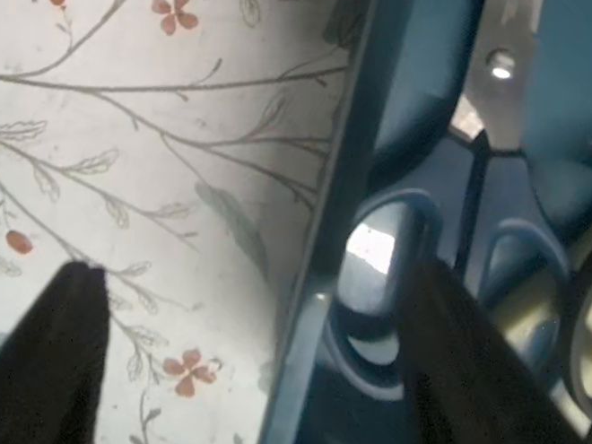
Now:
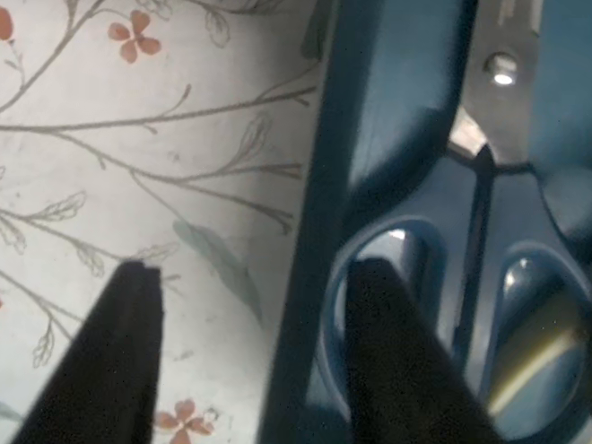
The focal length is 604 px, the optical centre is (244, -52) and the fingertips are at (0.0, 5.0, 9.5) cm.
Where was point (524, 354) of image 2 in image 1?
[507, 321]
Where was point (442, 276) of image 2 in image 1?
[437, 245]
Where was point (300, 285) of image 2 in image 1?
[320, 249]
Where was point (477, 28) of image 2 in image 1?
[482, 26]
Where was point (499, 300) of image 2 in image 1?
[486, 270]
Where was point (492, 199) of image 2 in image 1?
[486, 179]
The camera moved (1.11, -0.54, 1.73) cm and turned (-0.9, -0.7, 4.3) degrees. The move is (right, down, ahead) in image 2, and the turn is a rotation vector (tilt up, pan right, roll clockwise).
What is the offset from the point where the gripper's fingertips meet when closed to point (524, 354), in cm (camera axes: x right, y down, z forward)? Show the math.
Match in image 1: (507, 321)
Lens distortion: small
Corrected for the turn = (507, 321) rotated by (0.9, 0.7, -4.3) degrees = (540, 289)
Disparity in y = 289 - 354 = -65 px
Pixels from centre = 289 - (-52) = 341 px
Depth = (focal length · move down - pixels from centre · move ahead) / disparity = (604 · (-0.54) - 341 · 1.73) / (-65) = (-326.16 - 589.93) / (-65) = -916.09 / (-65) = 14.1 cm
Right of the camera ≈ 6.5 cm
Down from the camera ≈ 8.9 cm
From the fingertips = (right, down, depth) - fingertips = (6.5, 8.9, 14.1) - (0.0, 5.0, 9.5) = (6.5, 3.9, 4.6) cm
Between the fingers? no
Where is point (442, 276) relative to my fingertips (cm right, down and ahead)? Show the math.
Match in image 1: (437, 245)
Lens distortion: small
Corrected for the turn = (437, 245) rotated by (0.9, 0.7, -4.3) degrees = (465, 219)
Disparity in y = 219 - 276 = -57 px
Pixels from centre = 219 - (-52) = 271 px
Depth = (focal length · move down - pixels from centre · move ahead) / disparity = (604 · (-0.54) - 271 · 1.73) / (-57) = (-326.16 - 468.83) / (-57) = -794.99 / (-57) = 13.9 cm
Right of the camera ≈ 4.6 cm
Down from the camera ≈ 7.1 cm
From the fingertips = (right, down, depth) - fingertips = (4.6, 7.1, 13.9) - (0.0, 5.0, 9.5) = (4.6, 2.1, 4.4) cm
Between the fingers? no
